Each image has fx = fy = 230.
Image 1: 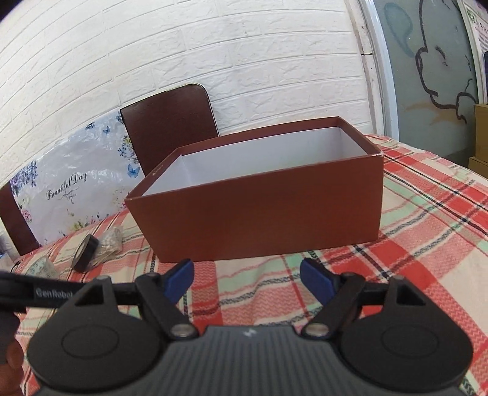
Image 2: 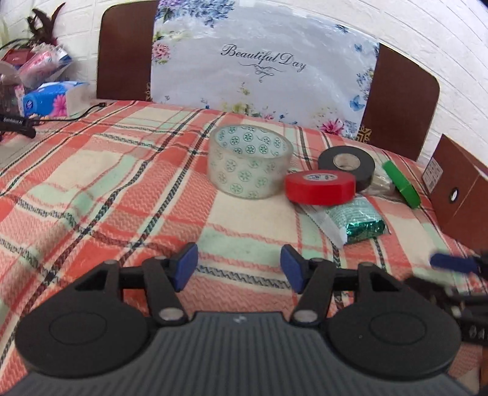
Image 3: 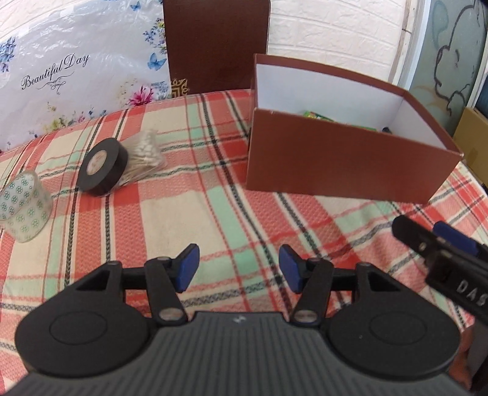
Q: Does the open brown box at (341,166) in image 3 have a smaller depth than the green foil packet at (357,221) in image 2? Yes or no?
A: No
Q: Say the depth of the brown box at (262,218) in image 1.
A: ~21.5 cm
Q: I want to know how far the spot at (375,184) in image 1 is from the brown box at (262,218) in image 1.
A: ~11.1 cm
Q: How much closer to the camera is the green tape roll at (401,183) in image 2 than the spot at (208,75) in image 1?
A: 20.9 cm
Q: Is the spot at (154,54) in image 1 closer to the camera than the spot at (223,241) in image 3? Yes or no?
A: No
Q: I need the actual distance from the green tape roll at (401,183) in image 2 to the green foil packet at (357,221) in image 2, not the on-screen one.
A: ~13.6 cm
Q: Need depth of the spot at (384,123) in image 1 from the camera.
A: ~57.2 cm
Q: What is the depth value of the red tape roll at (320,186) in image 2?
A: ~18.2 cm
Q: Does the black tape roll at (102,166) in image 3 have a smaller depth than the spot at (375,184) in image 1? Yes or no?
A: No
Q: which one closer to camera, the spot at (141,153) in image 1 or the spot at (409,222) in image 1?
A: The spot at (409,222) in image 1
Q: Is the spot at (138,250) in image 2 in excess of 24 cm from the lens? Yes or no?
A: No
